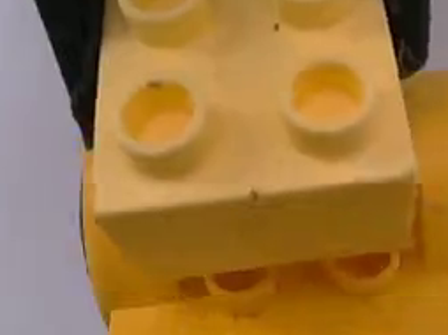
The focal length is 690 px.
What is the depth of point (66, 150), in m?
0.131
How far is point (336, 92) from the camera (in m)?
0.074
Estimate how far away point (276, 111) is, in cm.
7.4
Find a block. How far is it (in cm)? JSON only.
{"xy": [247, 81], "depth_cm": 7.6}
